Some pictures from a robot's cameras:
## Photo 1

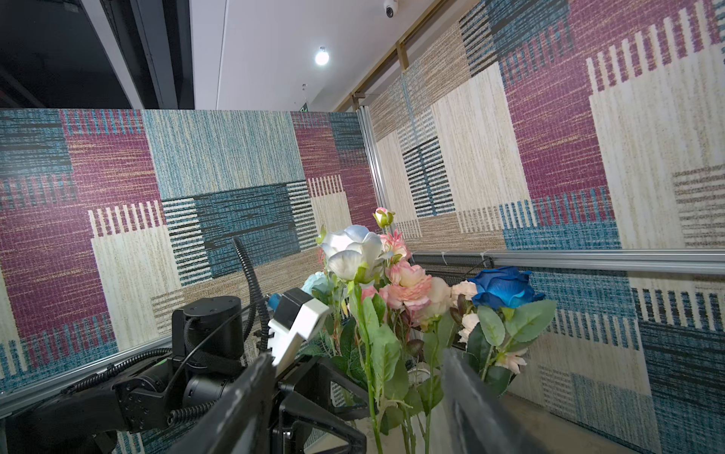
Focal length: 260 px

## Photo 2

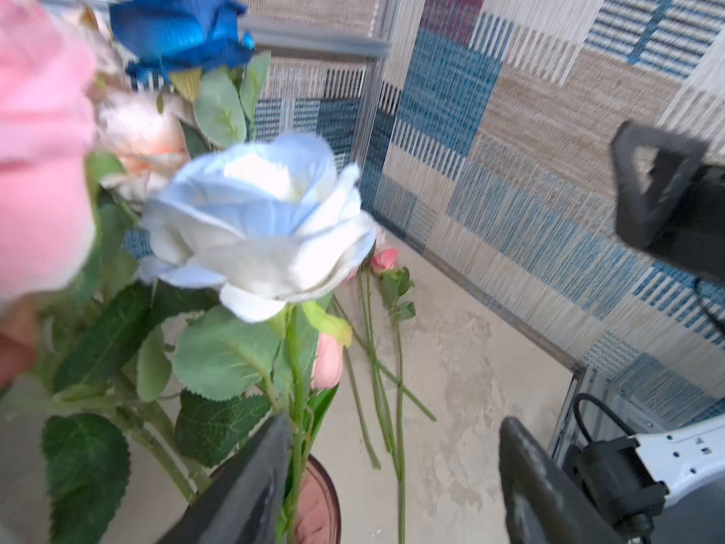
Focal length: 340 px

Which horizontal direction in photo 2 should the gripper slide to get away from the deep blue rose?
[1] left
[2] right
2
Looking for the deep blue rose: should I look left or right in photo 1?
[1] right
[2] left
1
